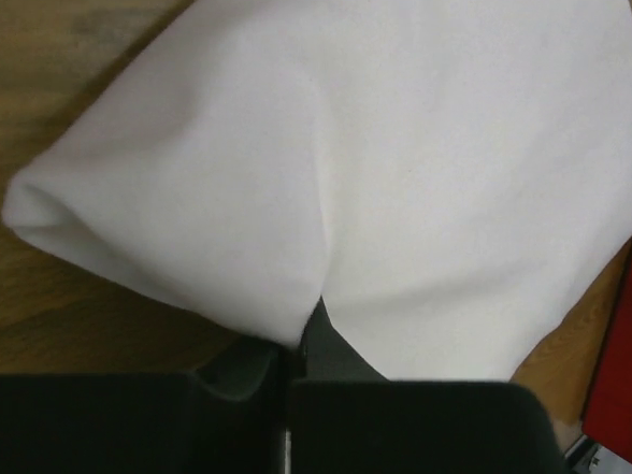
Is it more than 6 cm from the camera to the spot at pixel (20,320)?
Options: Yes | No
Yes

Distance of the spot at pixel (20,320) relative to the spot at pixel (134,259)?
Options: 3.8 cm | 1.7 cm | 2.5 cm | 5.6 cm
3.8 cm

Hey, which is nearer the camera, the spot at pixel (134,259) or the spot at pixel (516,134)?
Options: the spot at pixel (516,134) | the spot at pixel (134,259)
the spot at pixel (134,259)

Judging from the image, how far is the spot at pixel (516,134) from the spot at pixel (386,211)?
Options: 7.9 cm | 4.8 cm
7.9 cm

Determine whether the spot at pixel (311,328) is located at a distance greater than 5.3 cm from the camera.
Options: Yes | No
Yes

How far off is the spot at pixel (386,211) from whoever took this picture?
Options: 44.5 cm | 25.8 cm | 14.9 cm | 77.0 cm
14.9 cm

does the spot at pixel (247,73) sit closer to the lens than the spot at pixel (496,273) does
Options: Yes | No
Yes

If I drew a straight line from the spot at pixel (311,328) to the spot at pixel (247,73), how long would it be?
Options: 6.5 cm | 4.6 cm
6.5 cm

